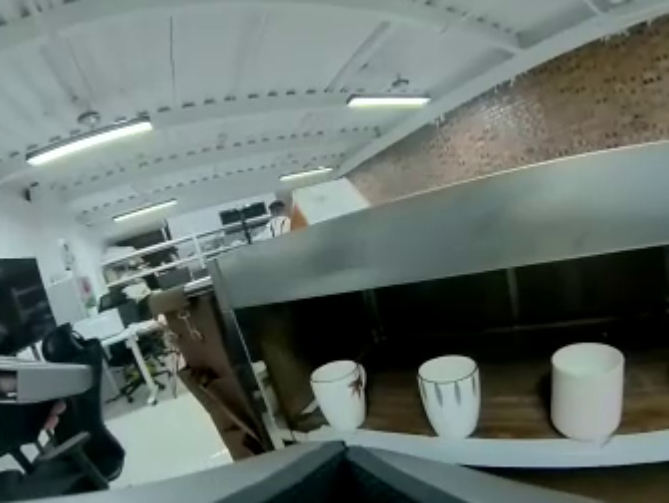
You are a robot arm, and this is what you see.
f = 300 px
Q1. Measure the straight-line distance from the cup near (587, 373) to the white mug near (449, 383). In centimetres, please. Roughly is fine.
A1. 15 centimetres

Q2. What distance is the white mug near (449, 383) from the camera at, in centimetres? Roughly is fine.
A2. 34 centimetres

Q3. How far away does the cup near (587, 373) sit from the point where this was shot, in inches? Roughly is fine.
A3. 11 inches

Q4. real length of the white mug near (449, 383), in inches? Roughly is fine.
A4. 4 inches

